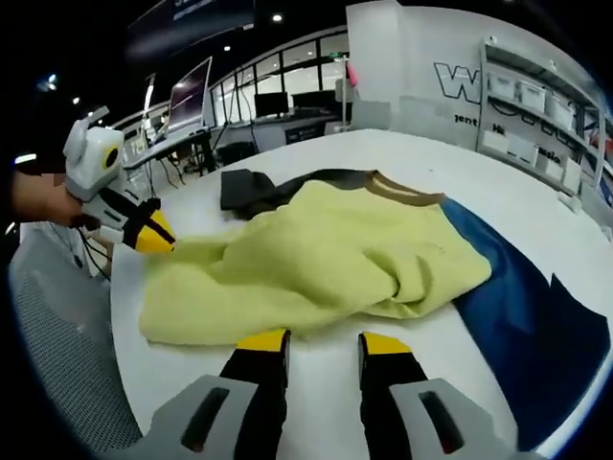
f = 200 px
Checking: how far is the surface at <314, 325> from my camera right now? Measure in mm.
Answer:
125 millimeters
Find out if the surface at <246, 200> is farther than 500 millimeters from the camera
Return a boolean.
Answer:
false
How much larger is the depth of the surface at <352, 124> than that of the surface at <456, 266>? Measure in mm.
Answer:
2098 millimeters
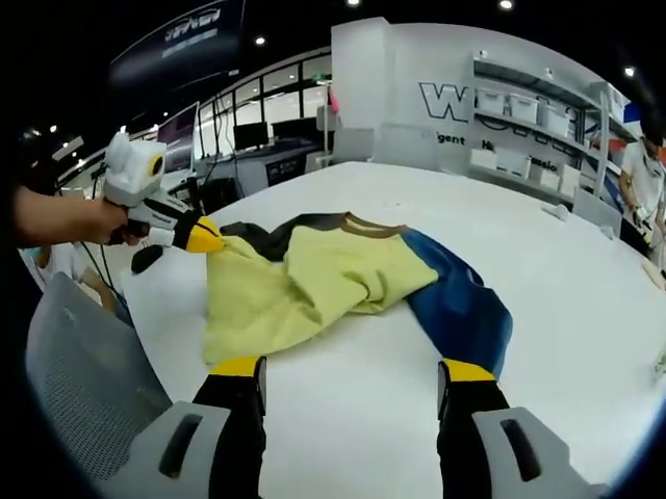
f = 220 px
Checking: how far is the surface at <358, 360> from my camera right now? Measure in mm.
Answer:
200 millimeters
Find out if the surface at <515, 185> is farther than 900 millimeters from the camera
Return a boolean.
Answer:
true
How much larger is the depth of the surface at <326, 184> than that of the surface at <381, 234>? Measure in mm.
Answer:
345 millimeters
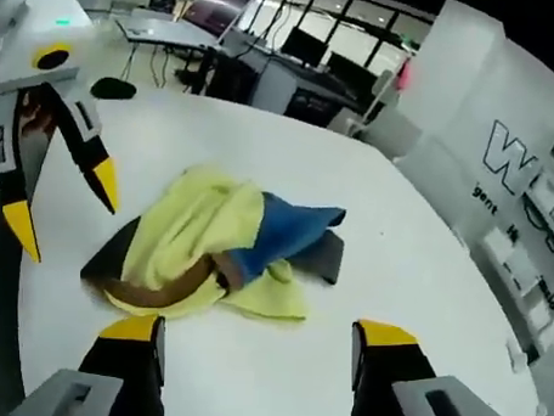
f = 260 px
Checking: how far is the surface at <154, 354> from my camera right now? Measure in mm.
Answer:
73 millimeters
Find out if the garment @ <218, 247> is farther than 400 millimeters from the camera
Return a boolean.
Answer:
false
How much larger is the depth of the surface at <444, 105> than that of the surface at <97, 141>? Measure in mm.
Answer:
1843 millimeters
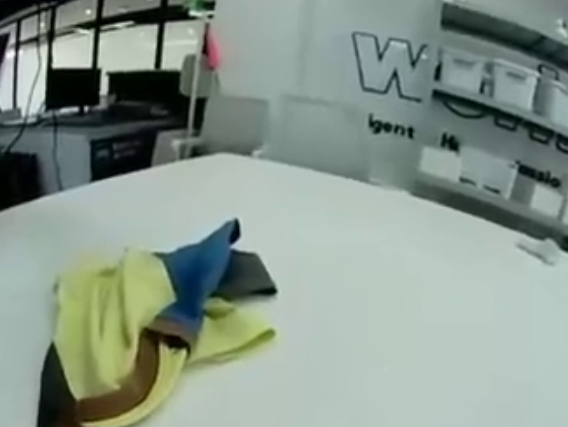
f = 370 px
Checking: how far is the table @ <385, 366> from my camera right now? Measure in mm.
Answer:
330 millimeters
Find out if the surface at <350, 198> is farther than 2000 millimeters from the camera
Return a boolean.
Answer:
false
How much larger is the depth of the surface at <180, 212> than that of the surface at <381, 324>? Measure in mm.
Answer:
258 millimeters
